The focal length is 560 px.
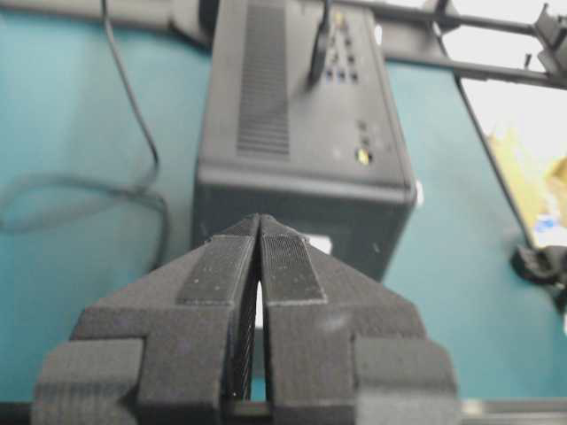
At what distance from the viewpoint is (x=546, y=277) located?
1.748ft

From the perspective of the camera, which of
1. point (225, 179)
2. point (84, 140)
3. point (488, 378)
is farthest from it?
point (84, 140)

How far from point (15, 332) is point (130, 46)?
0.445 meters

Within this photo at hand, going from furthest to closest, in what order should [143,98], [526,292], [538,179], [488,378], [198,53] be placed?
[538,179], [198,53], [143,98], [526,292], [488,378]

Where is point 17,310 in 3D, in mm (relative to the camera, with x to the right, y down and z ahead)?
(-198, 78, 434)

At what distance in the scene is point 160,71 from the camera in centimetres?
70.9

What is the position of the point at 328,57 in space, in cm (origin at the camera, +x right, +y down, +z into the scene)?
(3.8, -10.5, 39.0)

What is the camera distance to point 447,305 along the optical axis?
504 mm

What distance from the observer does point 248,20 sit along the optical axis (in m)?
0.412

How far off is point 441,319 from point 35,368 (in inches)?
12.98

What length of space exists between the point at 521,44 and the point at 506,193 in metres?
0.396

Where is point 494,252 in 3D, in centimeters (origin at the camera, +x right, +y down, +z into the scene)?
(22.2, 4.4, 56.3)

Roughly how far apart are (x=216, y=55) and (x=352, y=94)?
93 mm

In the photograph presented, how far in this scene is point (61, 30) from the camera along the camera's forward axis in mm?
747

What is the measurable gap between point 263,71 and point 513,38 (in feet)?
2.315

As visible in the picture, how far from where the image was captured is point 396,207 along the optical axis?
0.998ft

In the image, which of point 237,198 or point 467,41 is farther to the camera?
point 467,41

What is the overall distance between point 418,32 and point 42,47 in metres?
0.556

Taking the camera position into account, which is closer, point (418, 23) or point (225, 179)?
point (225, 179)

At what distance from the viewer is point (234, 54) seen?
0.374m

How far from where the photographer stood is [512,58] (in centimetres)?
87.4

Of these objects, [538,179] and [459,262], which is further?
[538,179]

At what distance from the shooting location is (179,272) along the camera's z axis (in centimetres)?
10.5
